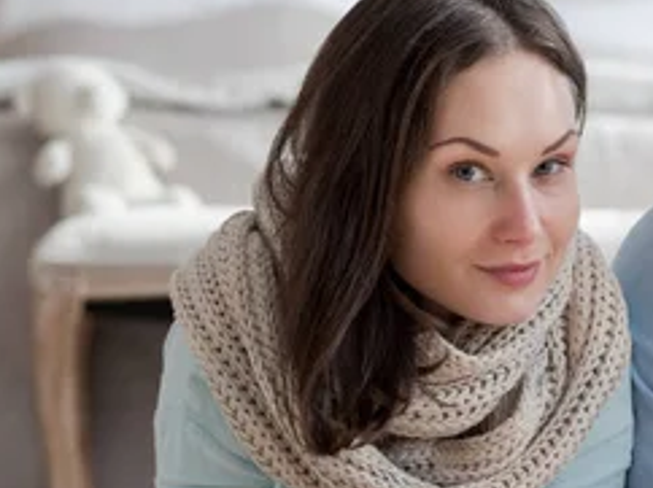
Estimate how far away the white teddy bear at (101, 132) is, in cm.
292.0
